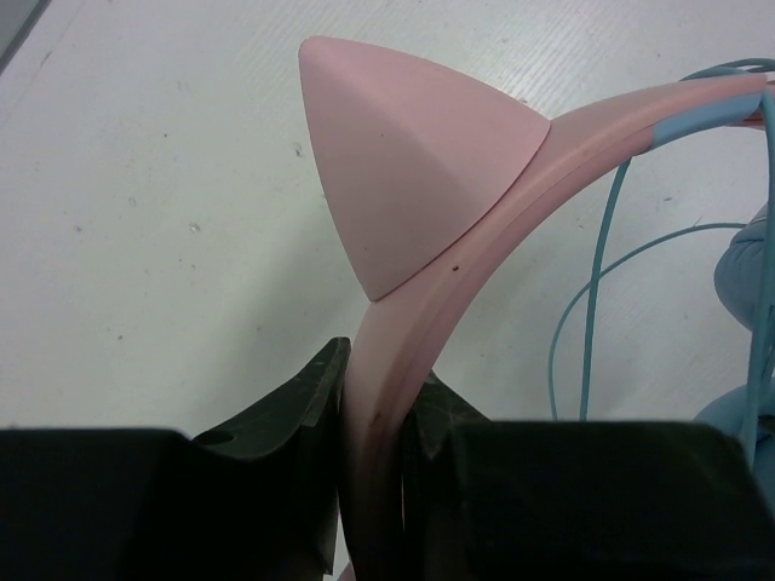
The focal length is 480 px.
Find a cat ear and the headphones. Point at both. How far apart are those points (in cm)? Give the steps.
Cat ear: at (420, 145), depth ≈ 7.8 cm
Headphones: at (442, 170), depth ≈ 7.8 cm
Offset in the image plane ≈ 0.5 cm
Depth offset = 7.8 − 7.8 = 0.0 cm
Total distance = √(offset in the image plane² + depth offset²) = √(0.5² + 0.0²) = 0.5 cm
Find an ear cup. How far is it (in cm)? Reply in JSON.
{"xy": [739, 269], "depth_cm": 13.0}
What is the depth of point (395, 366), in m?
0.083
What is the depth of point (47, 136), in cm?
31.7
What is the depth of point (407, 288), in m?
0.087
